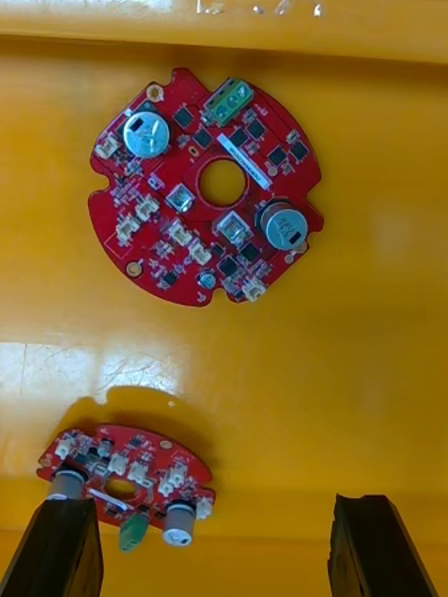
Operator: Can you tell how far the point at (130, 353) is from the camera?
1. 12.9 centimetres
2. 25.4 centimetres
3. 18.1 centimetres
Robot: 2
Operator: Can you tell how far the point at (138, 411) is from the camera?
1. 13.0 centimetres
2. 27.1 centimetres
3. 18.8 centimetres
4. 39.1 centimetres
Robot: 2
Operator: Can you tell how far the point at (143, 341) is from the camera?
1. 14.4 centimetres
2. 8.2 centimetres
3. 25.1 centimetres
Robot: 3
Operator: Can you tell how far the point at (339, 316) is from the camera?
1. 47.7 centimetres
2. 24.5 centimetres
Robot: 2
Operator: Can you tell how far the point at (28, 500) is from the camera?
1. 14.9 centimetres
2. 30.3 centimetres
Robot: 2
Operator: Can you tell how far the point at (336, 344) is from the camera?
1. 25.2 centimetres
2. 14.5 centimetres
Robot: 1
